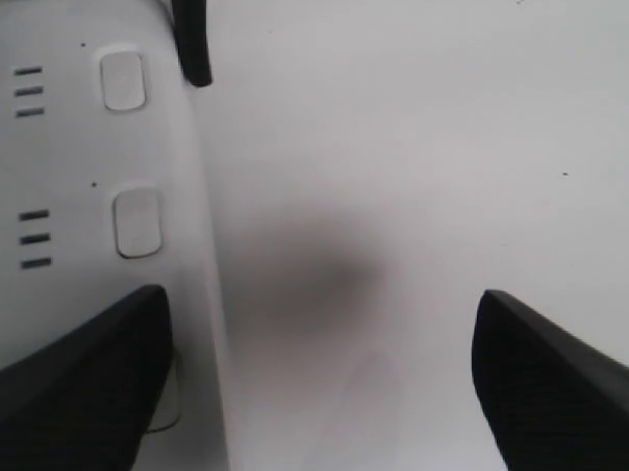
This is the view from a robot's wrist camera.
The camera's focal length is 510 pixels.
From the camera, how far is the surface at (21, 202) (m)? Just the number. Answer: 0.12
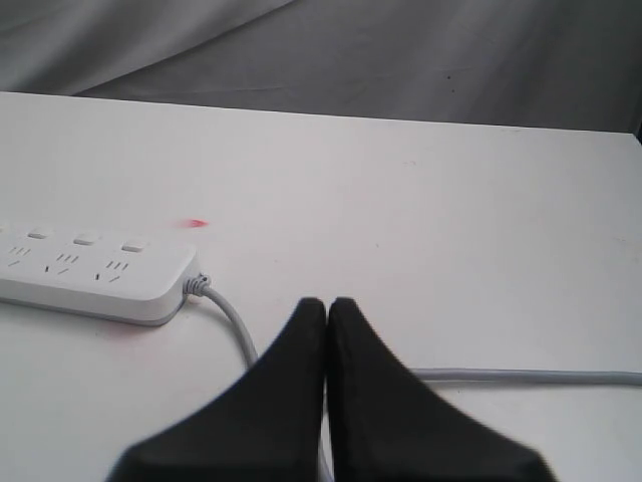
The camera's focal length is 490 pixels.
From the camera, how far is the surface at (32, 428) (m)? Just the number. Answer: 0.30
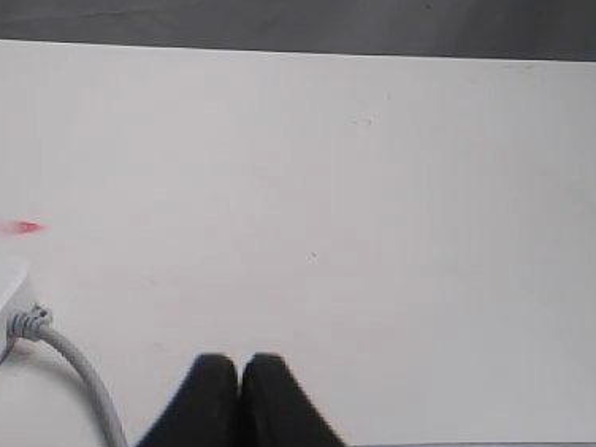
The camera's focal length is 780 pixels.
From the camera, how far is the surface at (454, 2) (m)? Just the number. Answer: 1.20
